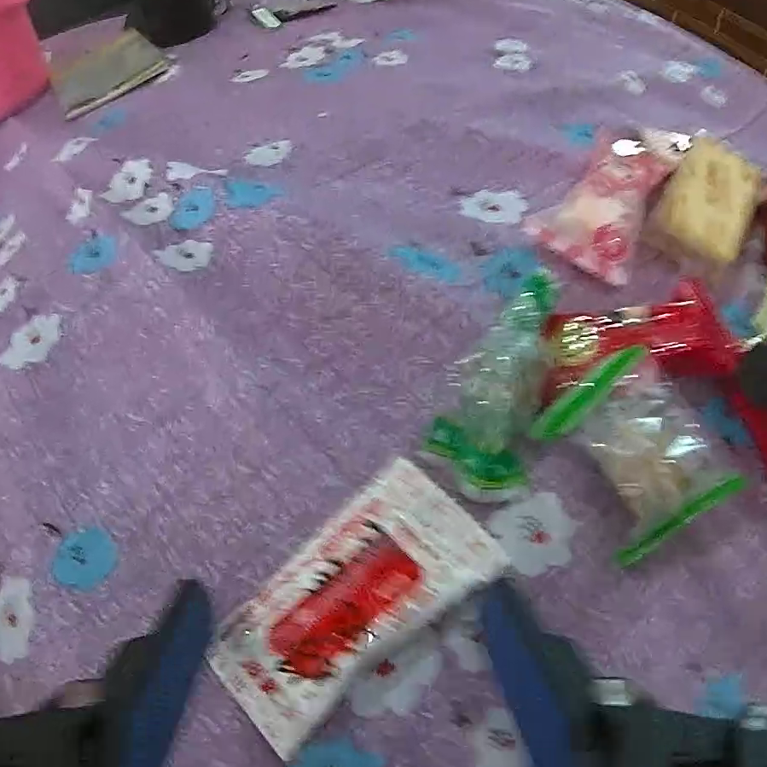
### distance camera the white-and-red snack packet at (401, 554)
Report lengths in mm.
Roughly 126 millimeters from the viewpoint.

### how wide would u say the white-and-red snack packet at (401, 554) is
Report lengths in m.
Just about 0.033 meters.

